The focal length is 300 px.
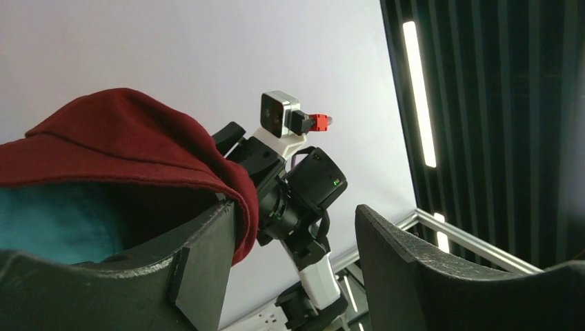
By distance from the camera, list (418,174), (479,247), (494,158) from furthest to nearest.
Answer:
(418,174) > (494,158) > (479,247)

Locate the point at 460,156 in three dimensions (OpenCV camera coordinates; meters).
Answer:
(1.248, -0.089, 2.269)

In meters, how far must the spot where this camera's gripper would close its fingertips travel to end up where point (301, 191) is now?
0.208

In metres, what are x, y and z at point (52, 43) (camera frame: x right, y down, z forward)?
(-0.469, -0.239, 0.562)

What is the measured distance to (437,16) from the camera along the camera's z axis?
1986 millimetres

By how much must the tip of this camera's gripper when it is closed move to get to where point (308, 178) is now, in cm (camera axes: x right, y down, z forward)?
(1.3, -0.7, 21.0)

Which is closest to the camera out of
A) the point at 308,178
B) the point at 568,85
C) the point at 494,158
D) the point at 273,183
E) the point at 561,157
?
the point at 273,183

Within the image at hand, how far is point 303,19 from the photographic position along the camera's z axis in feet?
2.412

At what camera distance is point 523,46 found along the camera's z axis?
1727 mm

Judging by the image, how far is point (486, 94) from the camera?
1.908 metres

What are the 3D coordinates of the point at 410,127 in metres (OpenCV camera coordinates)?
(0.990, -0.361, 2.601)

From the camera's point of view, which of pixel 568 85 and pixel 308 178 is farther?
pixel 568 85

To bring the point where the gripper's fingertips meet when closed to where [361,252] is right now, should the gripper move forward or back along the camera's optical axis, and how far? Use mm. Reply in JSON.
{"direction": "back", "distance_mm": 22}

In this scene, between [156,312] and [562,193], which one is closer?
[156,312]

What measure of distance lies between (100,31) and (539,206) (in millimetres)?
2478

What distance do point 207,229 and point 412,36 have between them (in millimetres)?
2409

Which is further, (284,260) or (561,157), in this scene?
(561,157)

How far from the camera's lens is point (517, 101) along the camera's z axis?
1829mm

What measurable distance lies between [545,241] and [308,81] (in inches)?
87.64

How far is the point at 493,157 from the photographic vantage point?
202.9 cm

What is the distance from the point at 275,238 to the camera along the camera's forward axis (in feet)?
1.246

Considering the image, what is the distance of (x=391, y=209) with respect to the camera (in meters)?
1.016

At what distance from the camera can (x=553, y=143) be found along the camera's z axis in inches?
70.89

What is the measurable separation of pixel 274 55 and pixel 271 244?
0.490m

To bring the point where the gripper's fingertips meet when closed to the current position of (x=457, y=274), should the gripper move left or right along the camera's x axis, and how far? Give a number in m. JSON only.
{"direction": "right", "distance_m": 0.033}

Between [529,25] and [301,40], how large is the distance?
1.656 meters

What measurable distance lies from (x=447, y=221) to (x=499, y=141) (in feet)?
3.052
